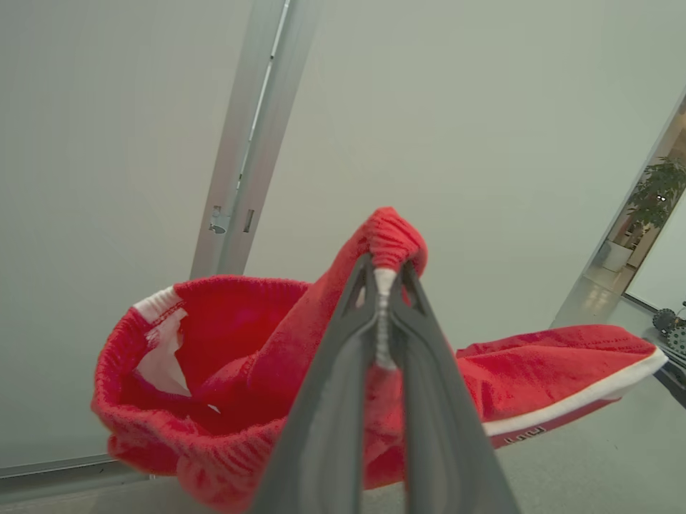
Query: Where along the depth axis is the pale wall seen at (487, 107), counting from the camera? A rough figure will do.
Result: approx. 58 cm
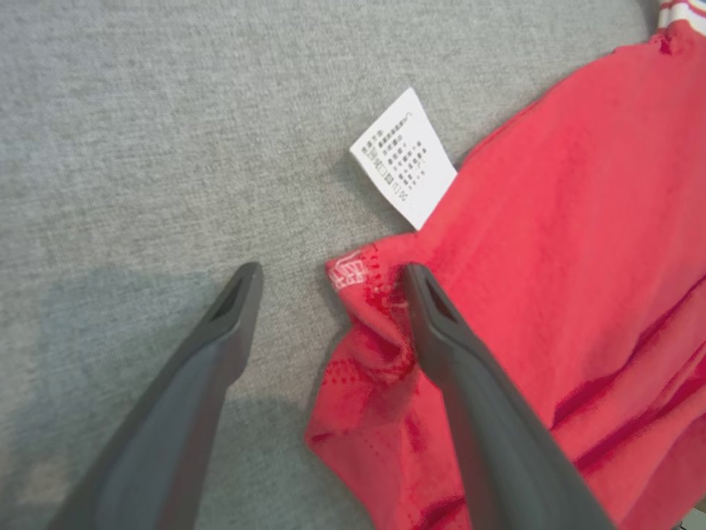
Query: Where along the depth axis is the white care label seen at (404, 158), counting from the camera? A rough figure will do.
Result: approx. 11 cm
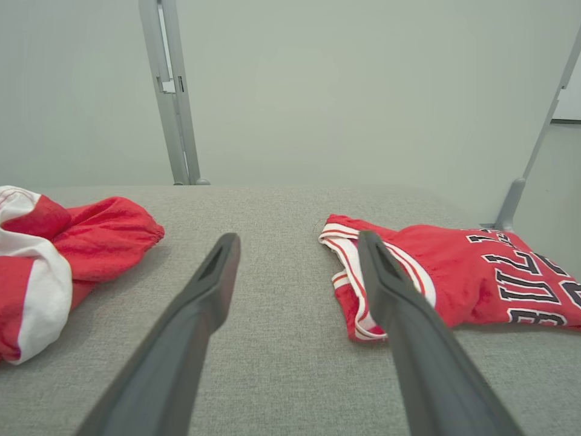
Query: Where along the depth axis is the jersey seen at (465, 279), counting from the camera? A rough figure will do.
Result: approx. 25 cm
